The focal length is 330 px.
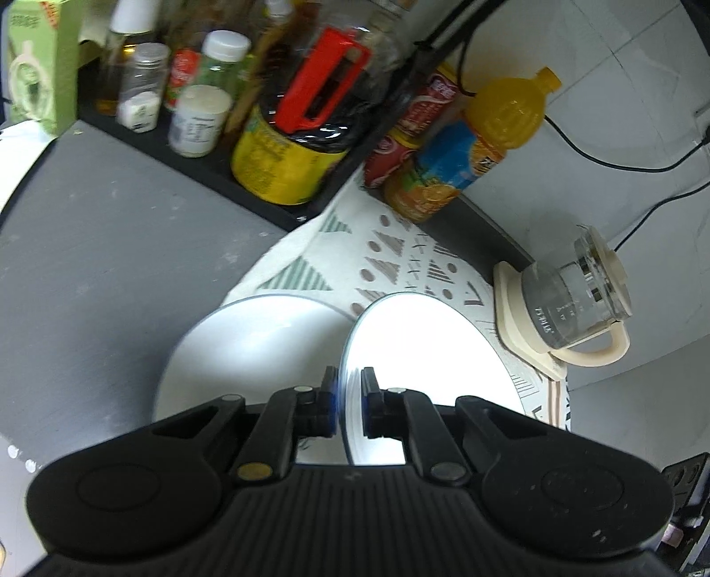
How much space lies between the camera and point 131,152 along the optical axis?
26.3 centimetres

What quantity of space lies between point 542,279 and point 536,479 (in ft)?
1.48

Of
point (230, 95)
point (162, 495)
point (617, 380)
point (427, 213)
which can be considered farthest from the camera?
point (617, 380)

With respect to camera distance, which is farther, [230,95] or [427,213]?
[427,213]

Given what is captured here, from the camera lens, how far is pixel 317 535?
0.140 ft

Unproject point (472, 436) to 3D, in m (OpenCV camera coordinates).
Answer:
(0.033, 0.039, 0.081)

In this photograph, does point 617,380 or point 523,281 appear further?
point 617,380

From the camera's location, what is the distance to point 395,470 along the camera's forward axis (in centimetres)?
6.0

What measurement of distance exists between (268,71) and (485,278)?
16.49 inches

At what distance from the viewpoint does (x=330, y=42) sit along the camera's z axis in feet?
0.59

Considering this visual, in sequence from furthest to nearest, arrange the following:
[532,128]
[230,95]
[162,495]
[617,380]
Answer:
[617,380]
[532,128]
[230,95]
[162,495]

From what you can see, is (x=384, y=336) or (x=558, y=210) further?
(x=558, y=210)

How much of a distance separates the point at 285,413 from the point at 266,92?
0.860ft

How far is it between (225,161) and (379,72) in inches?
7.18

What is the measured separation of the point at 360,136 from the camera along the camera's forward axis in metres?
0.26

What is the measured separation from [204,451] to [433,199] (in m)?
0.40

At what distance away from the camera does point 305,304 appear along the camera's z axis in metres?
0.26

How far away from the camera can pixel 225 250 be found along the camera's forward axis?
0.937 ft

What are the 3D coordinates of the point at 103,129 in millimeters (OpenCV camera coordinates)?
(-267, -178, 245)

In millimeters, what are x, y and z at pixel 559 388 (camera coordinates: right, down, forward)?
(397, 177, 523)

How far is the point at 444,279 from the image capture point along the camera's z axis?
0.44 meters

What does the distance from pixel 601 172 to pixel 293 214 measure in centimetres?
46.0

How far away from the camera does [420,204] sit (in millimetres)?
414
